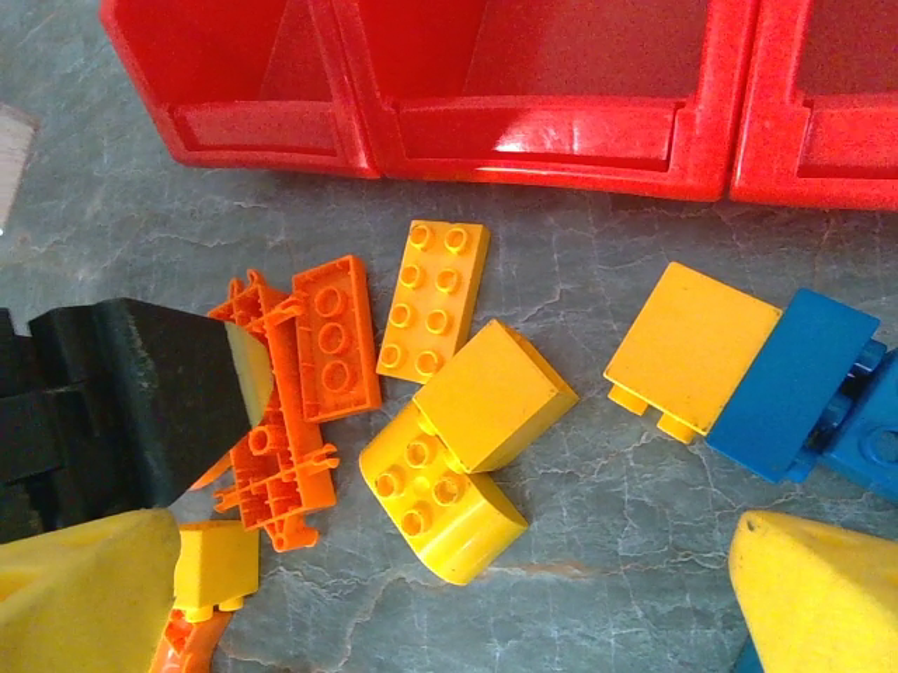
1. Someone named the side of the blue brick at (793, 383) that the curved yellow brick at (442, 512) is on and got it wrong. Which side did they name, right or left?
right
2. To close the gap between the blue brick at (793, 383) and the smooth-faced yellow block at (491, 394) by moving only the blue brick at (793, 383), which way should the arm slide it in the image, left or right?
left
